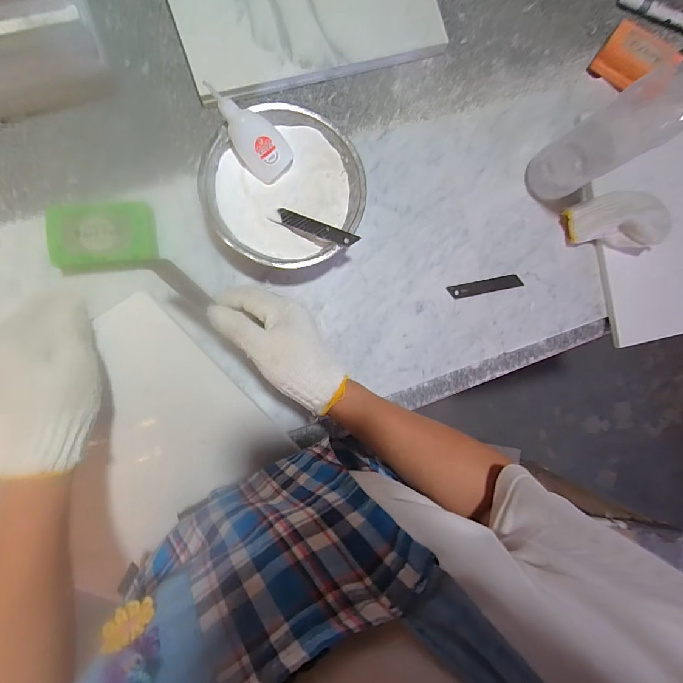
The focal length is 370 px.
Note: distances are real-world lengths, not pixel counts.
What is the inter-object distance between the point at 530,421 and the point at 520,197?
1091 millimetres

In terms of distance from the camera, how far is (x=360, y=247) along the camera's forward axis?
43.6 cm

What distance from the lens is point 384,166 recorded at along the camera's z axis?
43.9 centimetres

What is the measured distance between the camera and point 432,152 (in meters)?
0.449

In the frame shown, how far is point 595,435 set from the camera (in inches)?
55.94

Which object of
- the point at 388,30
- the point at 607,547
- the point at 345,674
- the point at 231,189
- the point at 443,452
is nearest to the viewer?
the point at 345,674

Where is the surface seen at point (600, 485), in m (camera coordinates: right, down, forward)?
(0.972, 0.540, 1.374)

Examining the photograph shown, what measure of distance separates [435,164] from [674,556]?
79.9cm

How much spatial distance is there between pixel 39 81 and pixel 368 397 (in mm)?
448

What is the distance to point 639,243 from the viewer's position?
45.6 centimetres

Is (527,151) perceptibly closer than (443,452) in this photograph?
No

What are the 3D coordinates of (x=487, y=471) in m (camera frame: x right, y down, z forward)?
(0.129, 0.115, 0.323)

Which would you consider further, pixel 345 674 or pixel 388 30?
pixel 388 30

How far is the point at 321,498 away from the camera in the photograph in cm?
22.4

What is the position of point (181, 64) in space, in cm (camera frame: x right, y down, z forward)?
(-18.2, -31.4, 41.5)

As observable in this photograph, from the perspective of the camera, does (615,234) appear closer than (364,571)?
No

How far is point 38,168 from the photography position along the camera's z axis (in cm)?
39.3

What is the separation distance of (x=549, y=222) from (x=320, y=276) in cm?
30.4

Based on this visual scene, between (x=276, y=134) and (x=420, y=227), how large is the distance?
19.2 centimetres

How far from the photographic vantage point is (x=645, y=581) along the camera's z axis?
19.0 cm

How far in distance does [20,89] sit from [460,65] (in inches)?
19.50

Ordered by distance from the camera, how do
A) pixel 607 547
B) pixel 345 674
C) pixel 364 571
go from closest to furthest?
pixel 345 674, pixel 364 571, pixel 607 547

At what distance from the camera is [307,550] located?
0.619 feet
